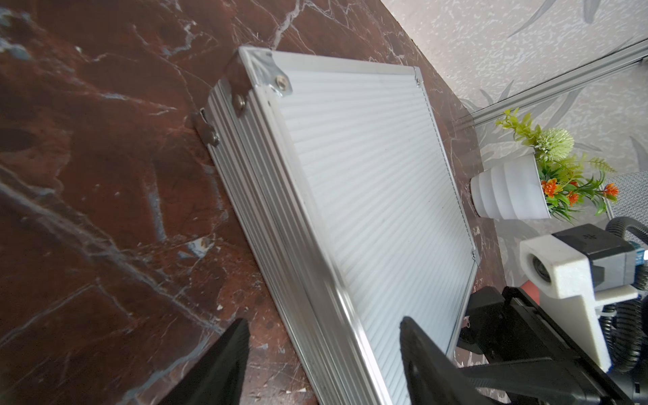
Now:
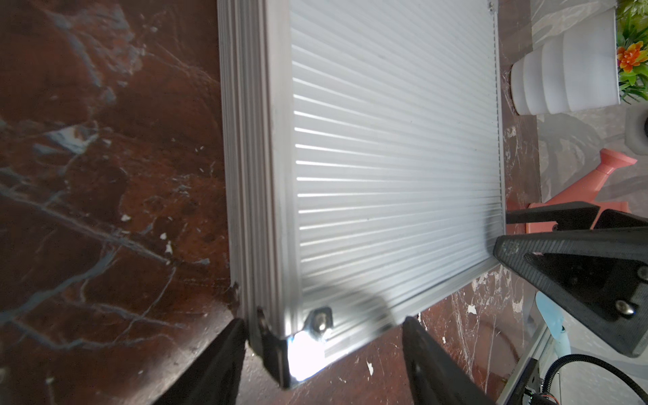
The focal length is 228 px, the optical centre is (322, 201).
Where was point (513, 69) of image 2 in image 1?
[471, 182]
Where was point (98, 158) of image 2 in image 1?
[211, 260]
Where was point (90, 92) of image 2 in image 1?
[215, 214]
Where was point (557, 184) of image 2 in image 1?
[518, 276]
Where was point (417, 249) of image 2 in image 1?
hidden
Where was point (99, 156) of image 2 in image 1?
[212, 259]
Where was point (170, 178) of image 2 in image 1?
[251, 275]
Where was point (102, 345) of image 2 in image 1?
out of view
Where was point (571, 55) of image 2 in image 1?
[511, 180]
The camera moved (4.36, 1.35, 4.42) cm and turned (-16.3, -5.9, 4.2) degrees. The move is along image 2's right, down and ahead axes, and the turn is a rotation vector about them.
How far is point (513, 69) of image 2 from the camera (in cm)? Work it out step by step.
Match in image 1: (471, 182)
Lens distortion: small, but non-square pixels can throw off triangulation
Depth ≈ 40.6 cm
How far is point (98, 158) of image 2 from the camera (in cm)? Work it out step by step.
Match in image 1: (211, 260)
Lens distortion: small
Corrected for the turn = (211, 260) rotated by (16.3, 5.9, -4.2) degrees = (244, 199)
Shift in x = 244 - 98 = 146 px
Pixels from centre = 244 - 322 = -78 px
Depth = (focal length × move right - pixels from centre × move ahead) / shift = (228 × 4.36 - (-78) × 4.42) / 146 = (994.08 - (-344.76)) / 146 = 1338.84 / 146 = 9.2 cm
